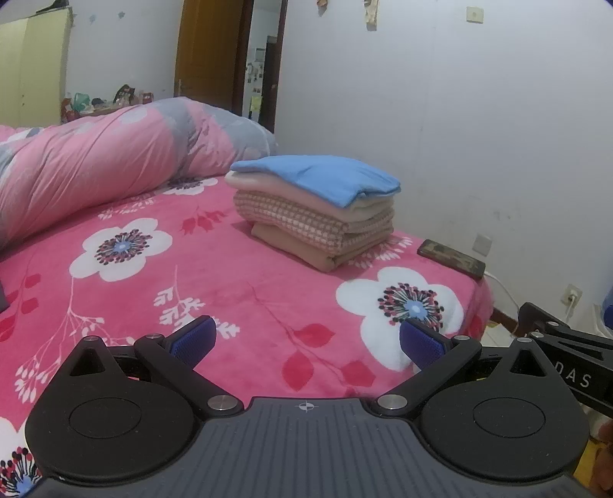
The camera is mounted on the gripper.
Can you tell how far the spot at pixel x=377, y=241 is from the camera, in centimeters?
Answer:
61.6 cm
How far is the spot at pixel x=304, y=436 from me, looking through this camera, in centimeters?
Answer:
5.3 cm
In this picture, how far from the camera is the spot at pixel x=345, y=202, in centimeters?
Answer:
43.0 cm
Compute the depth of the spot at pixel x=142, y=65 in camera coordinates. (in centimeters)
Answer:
175.3 cm
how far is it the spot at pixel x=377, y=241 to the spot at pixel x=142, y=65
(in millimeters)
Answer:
2487 mm
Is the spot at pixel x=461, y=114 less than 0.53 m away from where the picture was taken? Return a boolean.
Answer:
false
